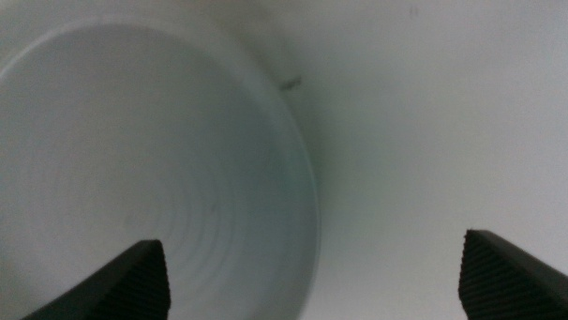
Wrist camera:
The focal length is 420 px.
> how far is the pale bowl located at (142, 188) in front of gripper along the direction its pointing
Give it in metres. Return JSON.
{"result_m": 0.080}
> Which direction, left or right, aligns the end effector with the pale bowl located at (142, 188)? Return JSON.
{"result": "left"}
